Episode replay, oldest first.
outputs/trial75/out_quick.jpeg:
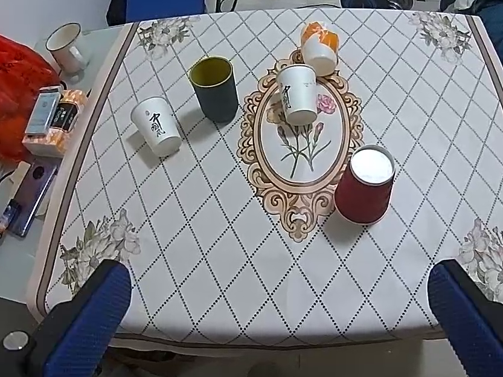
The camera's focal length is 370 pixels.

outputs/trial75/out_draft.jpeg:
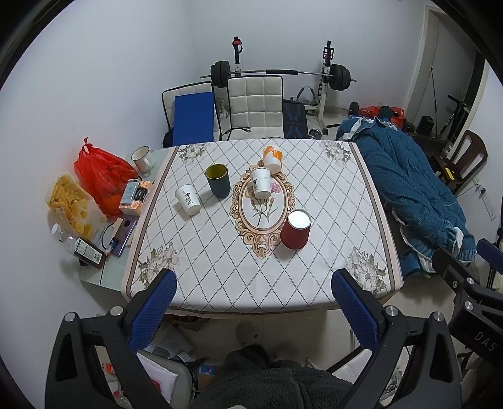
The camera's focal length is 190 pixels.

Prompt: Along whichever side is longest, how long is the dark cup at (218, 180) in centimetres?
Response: 11.8cm

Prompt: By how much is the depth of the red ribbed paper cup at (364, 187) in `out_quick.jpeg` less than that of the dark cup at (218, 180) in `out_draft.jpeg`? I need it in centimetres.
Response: 10.7cm

